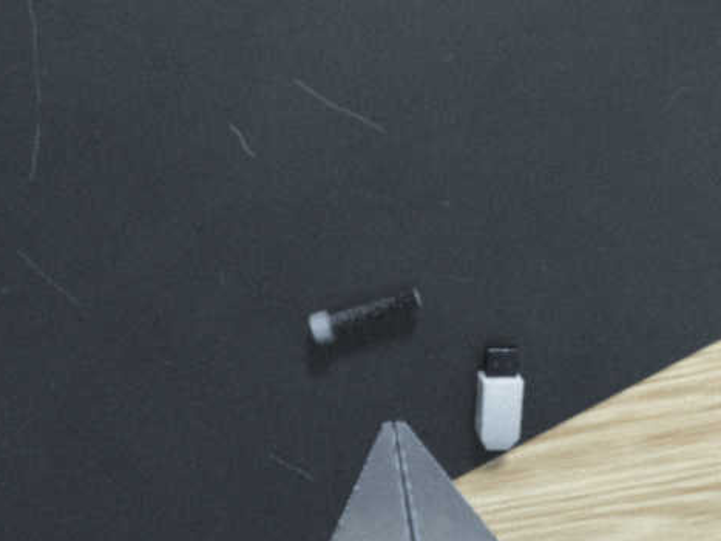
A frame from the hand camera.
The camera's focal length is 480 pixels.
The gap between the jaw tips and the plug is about 0.061 m.
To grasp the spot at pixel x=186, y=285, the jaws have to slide left.
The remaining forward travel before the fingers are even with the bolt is 0.042 m.
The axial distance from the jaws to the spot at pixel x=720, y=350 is 0.050 m.
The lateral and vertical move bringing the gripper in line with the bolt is 0.010 m left and 0.024 m up.
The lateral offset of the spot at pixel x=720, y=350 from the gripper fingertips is 0.135 m right.
